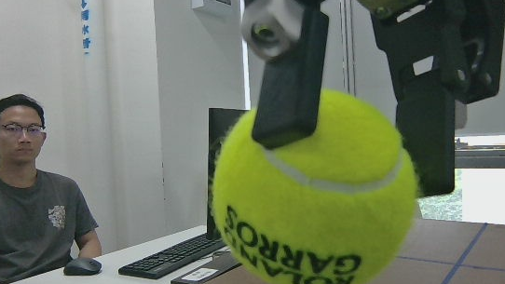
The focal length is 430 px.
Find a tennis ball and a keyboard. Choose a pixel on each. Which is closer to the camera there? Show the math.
Tennis ball: at (314, 212), depth ≈ 13.0 cm
Keyboard: at (160, 263), depth ≈ 125.1 cm
Depths: 13.0 < 125.1
Closer to the camera: tennis ball
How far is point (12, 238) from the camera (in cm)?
153.9
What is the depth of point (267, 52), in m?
0.130
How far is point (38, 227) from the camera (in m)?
1.619
